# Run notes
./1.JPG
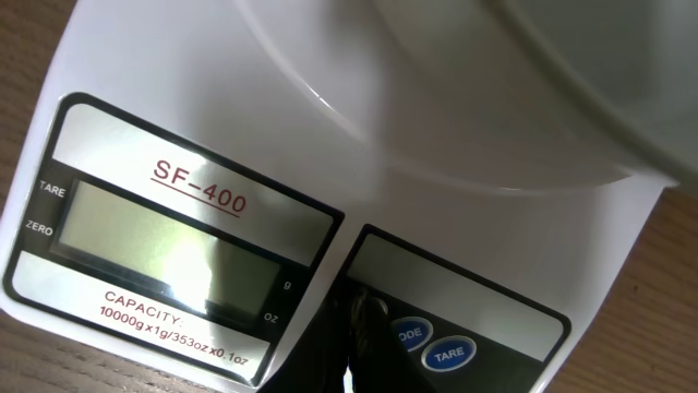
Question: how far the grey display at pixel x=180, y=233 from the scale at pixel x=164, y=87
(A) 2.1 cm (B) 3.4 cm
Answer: B

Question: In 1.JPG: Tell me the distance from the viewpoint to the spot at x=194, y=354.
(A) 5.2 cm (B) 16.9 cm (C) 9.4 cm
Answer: C

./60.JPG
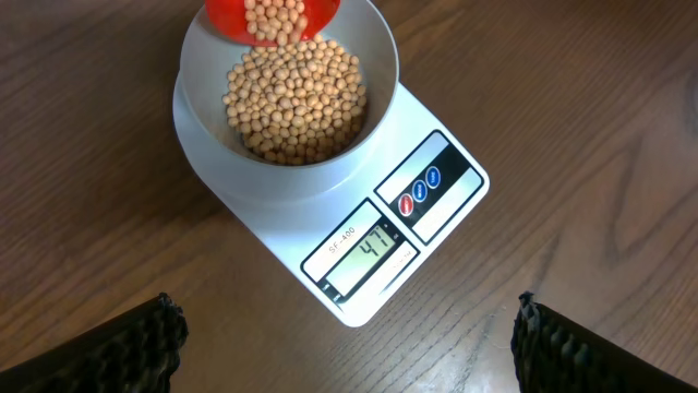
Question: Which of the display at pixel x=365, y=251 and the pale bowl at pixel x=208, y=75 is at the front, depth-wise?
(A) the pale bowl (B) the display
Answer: A

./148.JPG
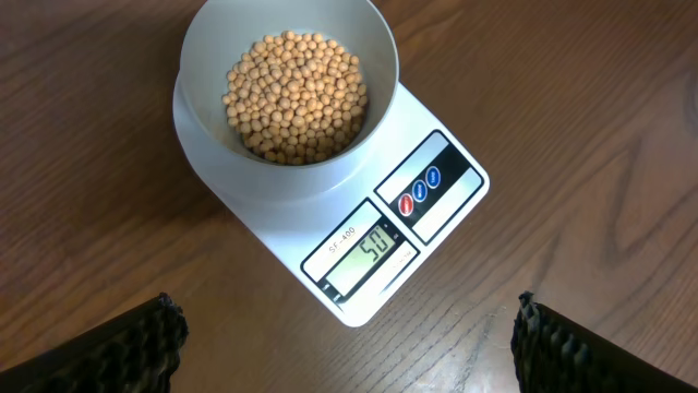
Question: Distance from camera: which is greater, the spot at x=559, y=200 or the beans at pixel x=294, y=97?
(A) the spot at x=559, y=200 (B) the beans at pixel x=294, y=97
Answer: A

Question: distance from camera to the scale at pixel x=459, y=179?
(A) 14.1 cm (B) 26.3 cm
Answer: B

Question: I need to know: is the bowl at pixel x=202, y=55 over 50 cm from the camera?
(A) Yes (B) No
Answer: B

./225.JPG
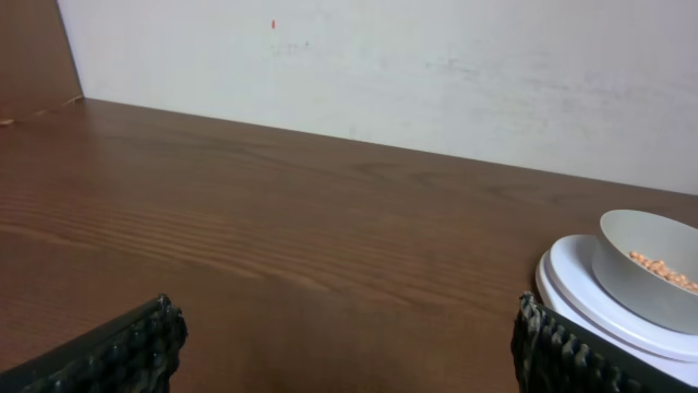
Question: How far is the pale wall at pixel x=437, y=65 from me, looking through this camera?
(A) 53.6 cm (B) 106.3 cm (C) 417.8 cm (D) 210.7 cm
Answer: A

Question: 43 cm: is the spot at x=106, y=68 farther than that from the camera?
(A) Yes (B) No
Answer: A

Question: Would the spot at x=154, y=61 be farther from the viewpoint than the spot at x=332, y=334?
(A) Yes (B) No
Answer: A

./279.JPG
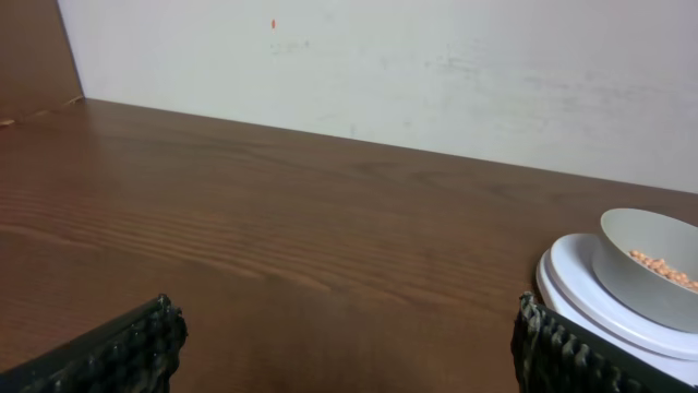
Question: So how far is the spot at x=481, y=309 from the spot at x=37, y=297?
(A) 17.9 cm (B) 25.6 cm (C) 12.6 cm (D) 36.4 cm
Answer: D

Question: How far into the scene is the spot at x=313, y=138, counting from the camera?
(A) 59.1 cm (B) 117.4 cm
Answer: A

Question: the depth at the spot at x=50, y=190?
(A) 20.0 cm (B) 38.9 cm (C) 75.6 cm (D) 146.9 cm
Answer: B

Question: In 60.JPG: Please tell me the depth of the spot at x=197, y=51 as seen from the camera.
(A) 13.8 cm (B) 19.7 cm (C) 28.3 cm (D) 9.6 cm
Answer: B

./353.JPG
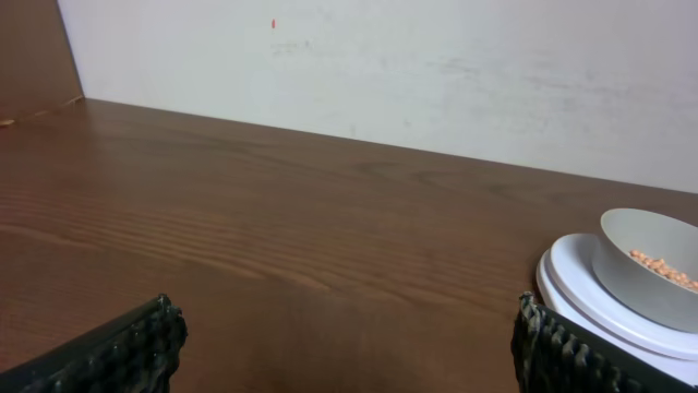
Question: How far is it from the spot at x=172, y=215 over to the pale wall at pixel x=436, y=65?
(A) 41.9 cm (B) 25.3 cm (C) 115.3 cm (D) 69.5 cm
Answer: A

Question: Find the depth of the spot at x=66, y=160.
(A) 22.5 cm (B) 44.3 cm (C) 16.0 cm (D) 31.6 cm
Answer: B

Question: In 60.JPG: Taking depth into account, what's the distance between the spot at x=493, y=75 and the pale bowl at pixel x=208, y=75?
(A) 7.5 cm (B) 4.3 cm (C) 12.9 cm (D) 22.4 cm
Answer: D

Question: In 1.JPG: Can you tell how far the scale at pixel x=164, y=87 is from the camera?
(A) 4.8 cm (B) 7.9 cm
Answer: B

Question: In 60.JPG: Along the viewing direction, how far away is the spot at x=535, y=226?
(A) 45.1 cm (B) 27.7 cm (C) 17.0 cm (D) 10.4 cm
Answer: B

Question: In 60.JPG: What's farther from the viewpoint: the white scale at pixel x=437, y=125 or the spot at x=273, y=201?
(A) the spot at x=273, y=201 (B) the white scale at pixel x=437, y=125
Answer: B

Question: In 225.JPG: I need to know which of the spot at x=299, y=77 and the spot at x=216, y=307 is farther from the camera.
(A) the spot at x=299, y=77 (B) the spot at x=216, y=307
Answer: A

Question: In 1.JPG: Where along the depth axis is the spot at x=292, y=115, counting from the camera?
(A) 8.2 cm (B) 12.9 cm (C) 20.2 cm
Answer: A

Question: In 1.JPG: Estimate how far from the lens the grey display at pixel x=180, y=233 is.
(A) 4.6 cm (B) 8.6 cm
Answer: B

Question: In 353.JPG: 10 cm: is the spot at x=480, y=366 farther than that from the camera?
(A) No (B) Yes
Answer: B

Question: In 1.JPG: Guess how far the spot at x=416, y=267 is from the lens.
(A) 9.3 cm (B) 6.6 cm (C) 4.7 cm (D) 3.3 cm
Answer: A

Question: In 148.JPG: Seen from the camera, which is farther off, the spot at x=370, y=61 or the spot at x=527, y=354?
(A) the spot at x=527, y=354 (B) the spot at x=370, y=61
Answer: B

